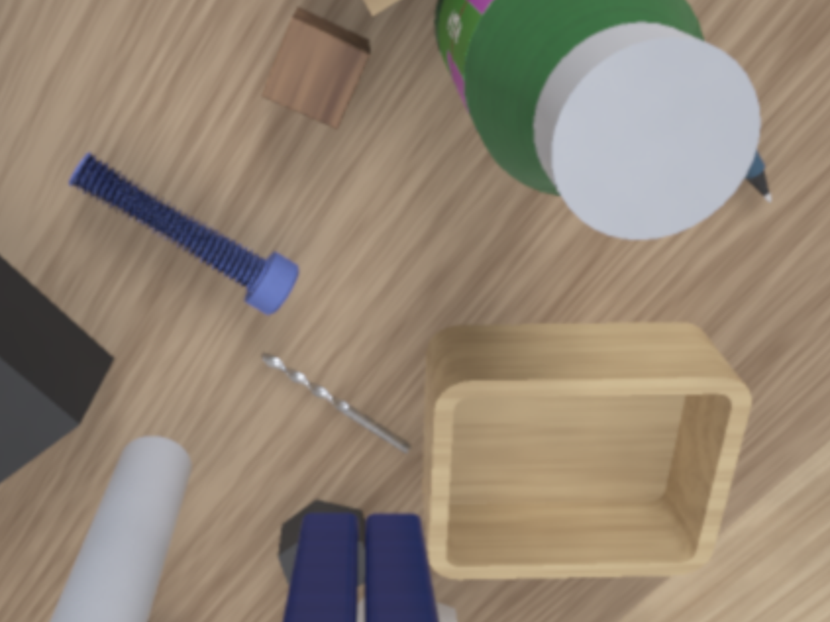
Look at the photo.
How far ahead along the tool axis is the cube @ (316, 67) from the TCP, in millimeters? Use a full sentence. The remaining forward travel before the fingers are even with the cube @ (316, 67) is 110 millimetres.
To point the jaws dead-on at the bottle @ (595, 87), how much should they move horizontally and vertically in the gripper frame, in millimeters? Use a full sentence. Aiming the tool tip at the bottle @ (595, 87) without moving forward requires 33 millimetres to the right and 74 millimetres up.
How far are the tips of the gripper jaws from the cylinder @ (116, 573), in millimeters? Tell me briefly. Distance from the fingertips to the cylinder @ (116, 573): 128 millimetres.
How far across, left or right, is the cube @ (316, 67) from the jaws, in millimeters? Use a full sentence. Centering the tool tip on the cube @ (316, 67) calls for a sideways translation of 12 millimetres to the left.
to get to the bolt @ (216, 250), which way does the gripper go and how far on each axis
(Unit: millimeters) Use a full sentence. From the current fingertip position, the bolt @ (216, 250) is reached by moving 44 millimetres to the left, 3 millimetres up and 118 millimetres forward.
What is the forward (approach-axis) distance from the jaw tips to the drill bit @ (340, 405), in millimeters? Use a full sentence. Projected onto the approach axis, the distance from the fingertips to the drill bit @ (340, 405) comes to 130 millimetres.
